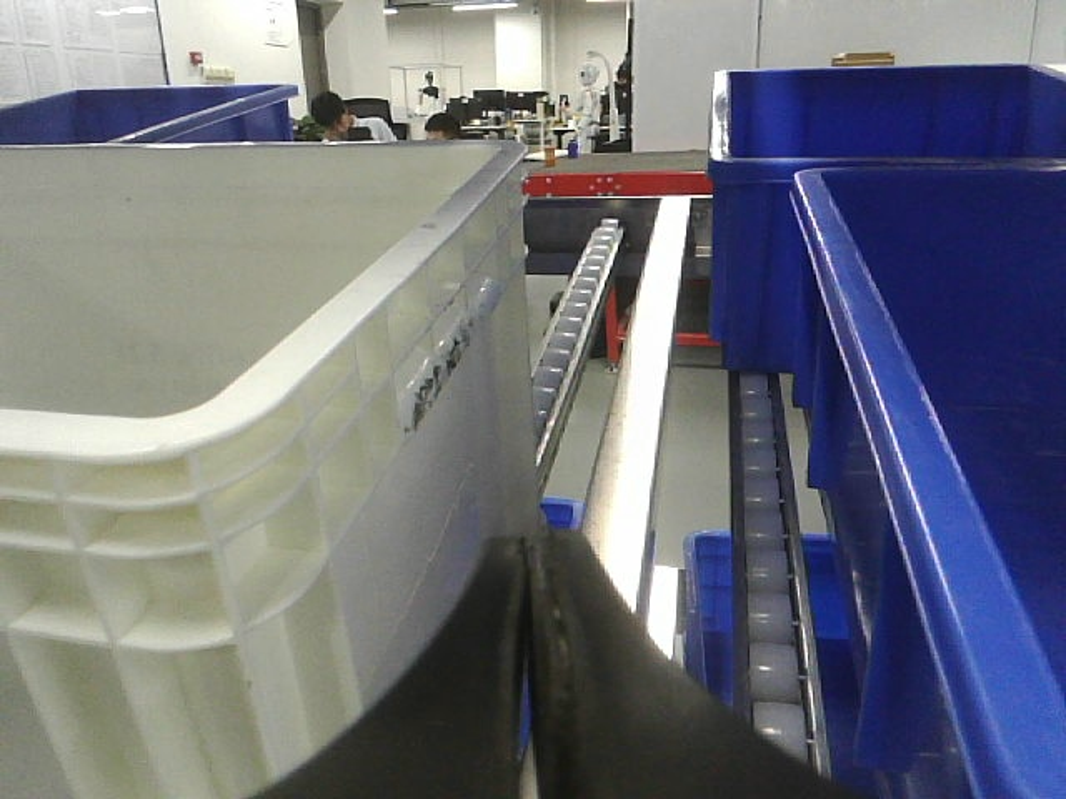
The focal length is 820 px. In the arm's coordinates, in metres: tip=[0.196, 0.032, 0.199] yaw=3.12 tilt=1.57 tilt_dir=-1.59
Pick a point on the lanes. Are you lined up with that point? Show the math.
Lanes: pixel (767, 548)
Spot straight below the gripper: (533, 767)
Gap right in the picture ≈ 0.136 m
Gap up in the picture ≈ 0.304 m
Picture right, in the arm's axes = (cos(yaw), sin(yaw)) = (cos(3.12), sin(3.12)) = (-1.000, 0.022)
Picture up, in the arm's axes = (-sin(yaw), cos(yaw)) = (-0.022, -1.000)
Move = gap right × picture right + gap up × picture up = 0.136 × (-1.000, 0.022) + 0.304 × (-0.022, -1.000) = (-0.143, -0.301) m
New position = tip + move = (0.196, 0.032) + (-0.143, -0.301) = (0.053, -0.269) m
Length of the move = √((-0.143)² + (-0.301)²) = 0.333 m
Lined up (within 0.02 m)? 0.333 ≥ 0.02, so no
